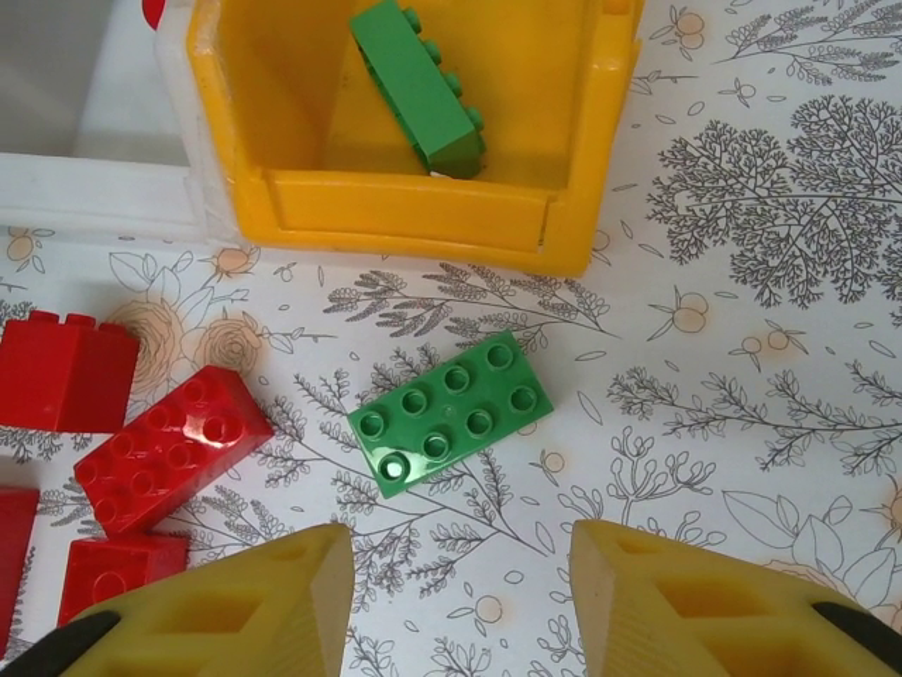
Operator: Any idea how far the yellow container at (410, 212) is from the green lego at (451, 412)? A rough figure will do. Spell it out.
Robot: seven centimetres
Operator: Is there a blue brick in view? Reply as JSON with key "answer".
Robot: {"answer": "no"}
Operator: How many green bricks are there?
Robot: Two green bricks
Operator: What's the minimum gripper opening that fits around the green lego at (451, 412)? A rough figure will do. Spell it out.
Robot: three centimetres
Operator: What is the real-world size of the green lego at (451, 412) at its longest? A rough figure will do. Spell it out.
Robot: six centimetres
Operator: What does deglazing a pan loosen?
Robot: Browned bits stuck to it
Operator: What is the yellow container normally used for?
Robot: It is used for holding or storing small items.
